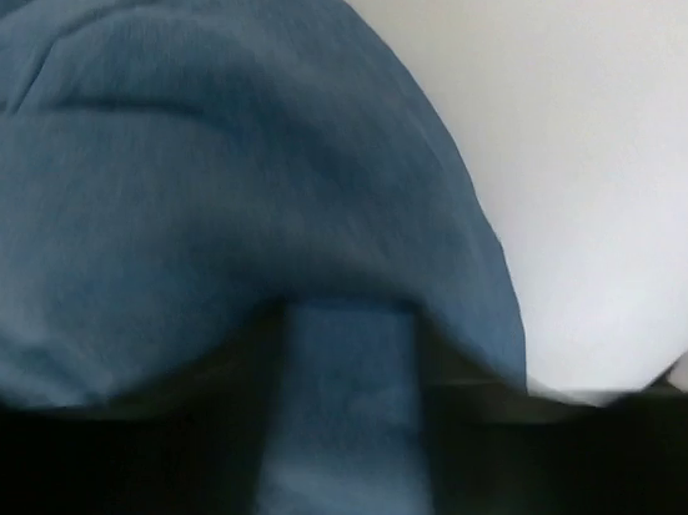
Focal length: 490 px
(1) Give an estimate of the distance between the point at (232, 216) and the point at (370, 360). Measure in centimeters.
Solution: about 5.3 cm
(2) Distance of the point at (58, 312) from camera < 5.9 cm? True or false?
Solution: false
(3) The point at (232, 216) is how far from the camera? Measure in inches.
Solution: about 5.2 in
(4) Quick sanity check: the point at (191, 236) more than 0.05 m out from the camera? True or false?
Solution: true
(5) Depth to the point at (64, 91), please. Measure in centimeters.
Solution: about 13.3 cm
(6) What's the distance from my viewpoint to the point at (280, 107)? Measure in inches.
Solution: about 5.2 in
